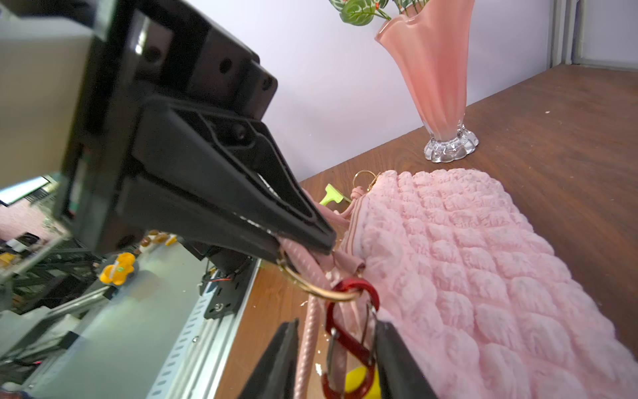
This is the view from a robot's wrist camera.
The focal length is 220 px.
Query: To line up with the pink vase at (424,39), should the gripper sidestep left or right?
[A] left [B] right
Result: B
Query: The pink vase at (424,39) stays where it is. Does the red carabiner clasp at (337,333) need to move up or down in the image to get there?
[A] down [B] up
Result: B
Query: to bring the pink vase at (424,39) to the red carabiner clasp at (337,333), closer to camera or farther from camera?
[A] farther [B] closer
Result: B
